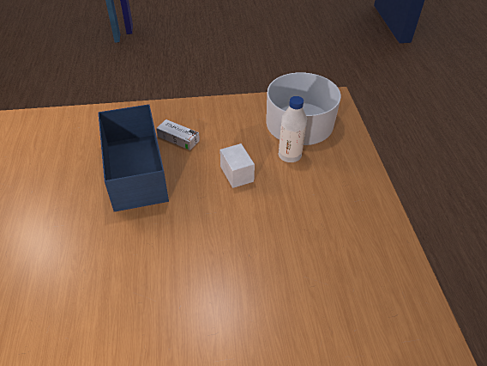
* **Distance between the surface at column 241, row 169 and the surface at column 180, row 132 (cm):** 21
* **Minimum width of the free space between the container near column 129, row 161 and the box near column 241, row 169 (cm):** 13
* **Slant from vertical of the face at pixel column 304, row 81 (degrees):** 1
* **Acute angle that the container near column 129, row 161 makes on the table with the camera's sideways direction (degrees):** 75
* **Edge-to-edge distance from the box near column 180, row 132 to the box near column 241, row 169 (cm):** 9
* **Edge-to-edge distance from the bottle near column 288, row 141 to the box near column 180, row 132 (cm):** 20
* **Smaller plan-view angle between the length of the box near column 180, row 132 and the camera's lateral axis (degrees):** 30
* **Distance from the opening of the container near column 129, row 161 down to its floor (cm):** 9
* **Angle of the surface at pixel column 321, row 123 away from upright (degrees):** 2
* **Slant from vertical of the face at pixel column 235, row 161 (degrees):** 90
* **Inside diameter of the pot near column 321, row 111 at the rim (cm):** 17
